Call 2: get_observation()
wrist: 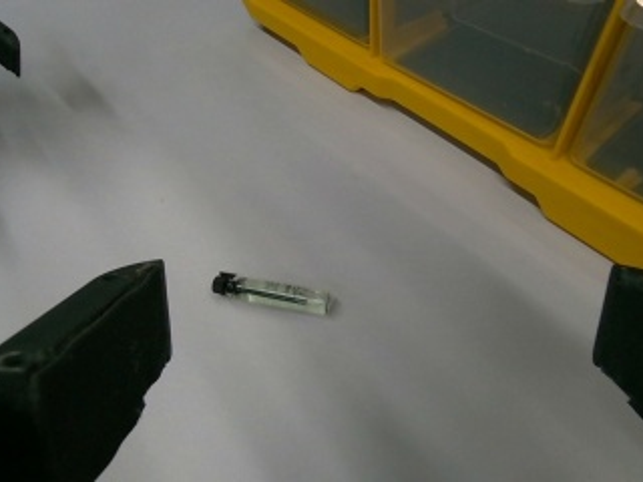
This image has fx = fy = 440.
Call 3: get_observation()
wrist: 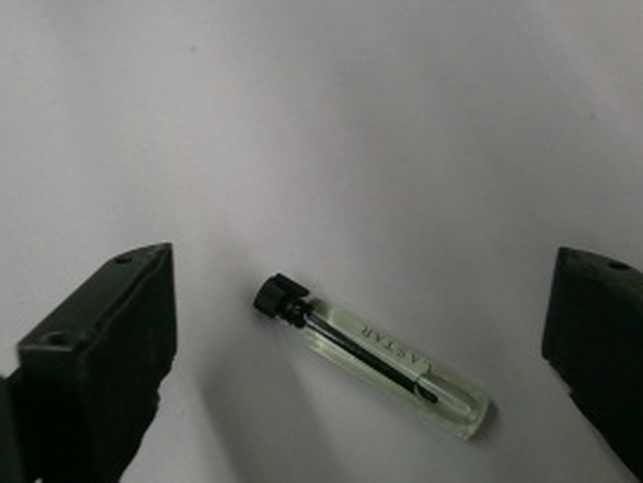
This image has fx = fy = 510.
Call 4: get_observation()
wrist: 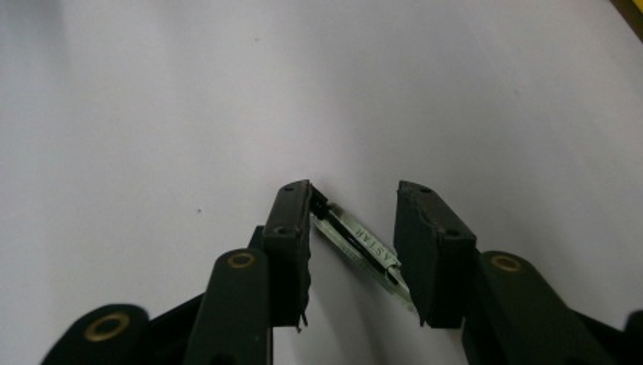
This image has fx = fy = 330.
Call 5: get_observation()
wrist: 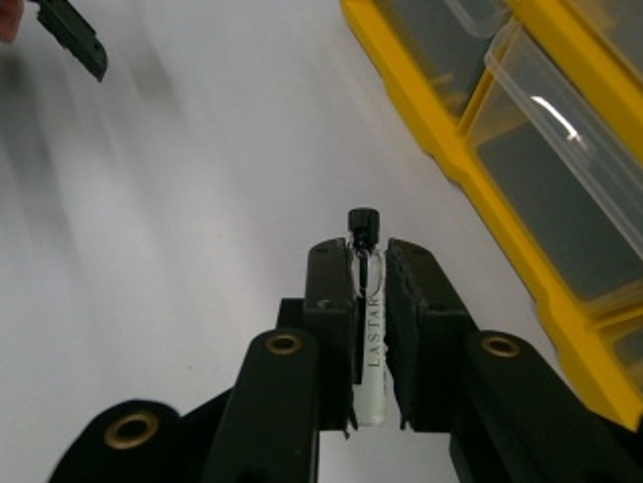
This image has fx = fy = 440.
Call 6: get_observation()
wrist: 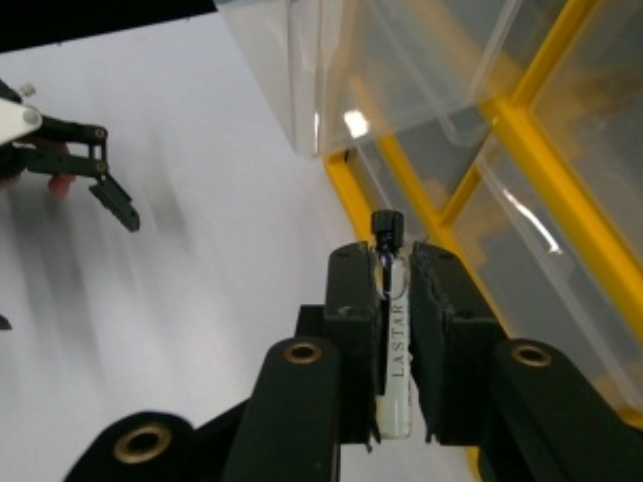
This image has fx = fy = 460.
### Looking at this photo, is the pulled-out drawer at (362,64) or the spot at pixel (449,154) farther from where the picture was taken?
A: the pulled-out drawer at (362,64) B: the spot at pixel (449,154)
B

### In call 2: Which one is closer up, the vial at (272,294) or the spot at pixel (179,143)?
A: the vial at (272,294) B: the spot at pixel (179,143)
A

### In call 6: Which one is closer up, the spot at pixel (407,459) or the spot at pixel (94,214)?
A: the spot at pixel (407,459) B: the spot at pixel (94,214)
A

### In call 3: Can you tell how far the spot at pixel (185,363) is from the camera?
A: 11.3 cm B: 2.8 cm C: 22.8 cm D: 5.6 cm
A

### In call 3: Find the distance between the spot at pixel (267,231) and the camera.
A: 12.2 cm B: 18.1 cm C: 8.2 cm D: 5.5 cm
A

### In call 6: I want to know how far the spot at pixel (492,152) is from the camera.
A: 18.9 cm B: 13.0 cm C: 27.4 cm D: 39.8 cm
A

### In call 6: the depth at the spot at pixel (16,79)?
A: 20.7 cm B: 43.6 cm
B

